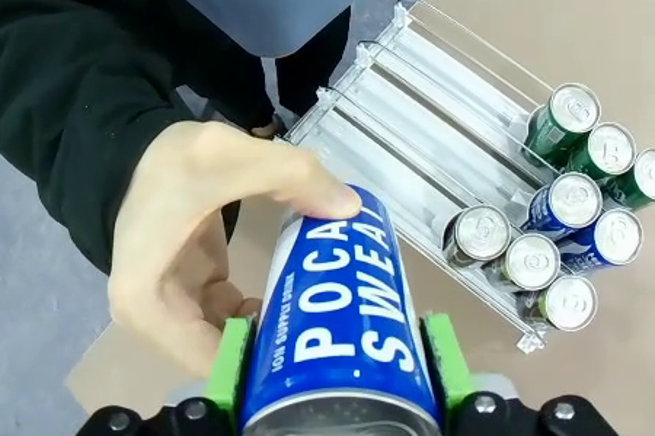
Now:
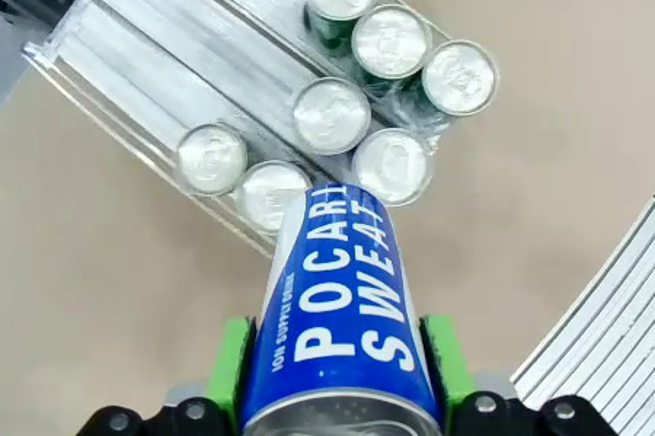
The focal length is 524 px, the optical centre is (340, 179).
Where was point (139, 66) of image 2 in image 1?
[375, 166]
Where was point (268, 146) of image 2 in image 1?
hidden
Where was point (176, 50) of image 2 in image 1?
[409, 155]
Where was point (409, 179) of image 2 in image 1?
[628, 245]
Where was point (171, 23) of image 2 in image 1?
[403, 133]
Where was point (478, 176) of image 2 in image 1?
[640, 260]
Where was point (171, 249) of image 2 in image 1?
hidden
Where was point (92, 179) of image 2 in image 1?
hidden
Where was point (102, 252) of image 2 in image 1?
hidden
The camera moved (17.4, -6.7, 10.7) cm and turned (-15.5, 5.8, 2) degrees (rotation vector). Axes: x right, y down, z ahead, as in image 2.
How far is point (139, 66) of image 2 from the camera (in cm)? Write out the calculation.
Same point in image 1: (375, 166)
Lens distortion: too large to triangulate
Estimated depth ≈ 47.7 cm
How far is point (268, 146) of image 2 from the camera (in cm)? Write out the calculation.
Same point in image 1: hidden, so can't triangulate
Estimated depth ≈ 48.1 cm
